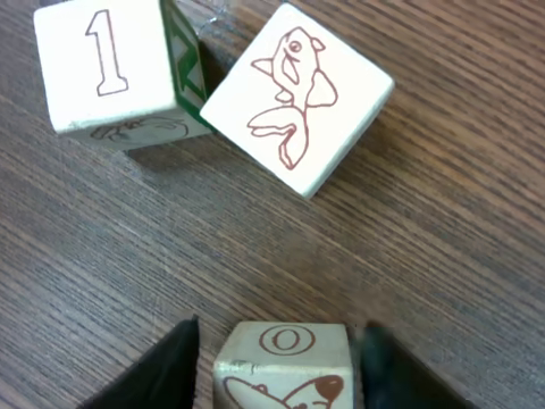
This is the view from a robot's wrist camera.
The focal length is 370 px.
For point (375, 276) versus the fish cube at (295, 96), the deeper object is point (375, 276).
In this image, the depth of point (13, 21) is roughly 118mm.
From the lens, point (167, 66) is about 80mm away.
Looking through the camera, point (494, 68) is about 100mm away.
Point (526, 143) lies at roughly 99mm from the camera.
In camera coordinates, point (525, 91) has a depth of 99mm.
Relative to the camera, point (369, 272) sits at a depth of 104mm.
